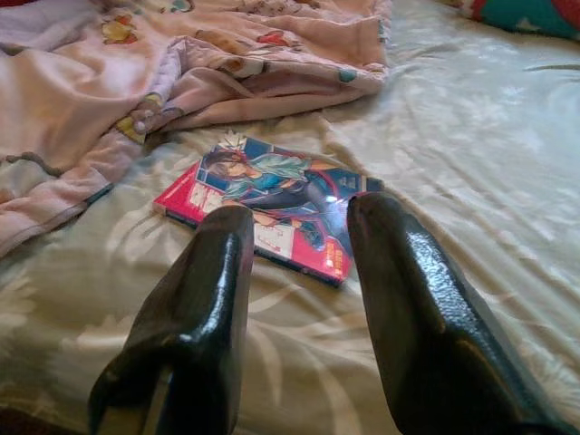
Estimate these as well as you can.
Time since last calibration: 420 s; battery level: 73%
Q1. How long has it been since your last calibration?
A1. It has been 420 seconds since my last calibration.

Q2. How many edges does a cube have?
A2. Twelve edges

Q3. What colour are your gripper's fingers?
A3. My gripper's fingers are black.

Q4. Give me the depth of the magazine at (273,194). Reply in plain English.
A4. It's roughly 38.5 cm from the lens.

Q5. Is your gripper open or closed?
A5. My gripper is open, with a gap between its two fingers.

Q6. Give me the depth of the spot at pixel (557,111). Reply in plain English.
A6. 60.0 cm.

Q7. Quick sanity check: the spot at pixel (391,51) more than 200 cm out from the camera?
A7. no

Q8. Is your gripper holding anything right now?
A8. No, my gripper doesn't appear to be holding anything.

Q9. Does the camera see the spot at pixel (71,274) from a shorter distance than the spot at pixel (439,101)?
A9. yes

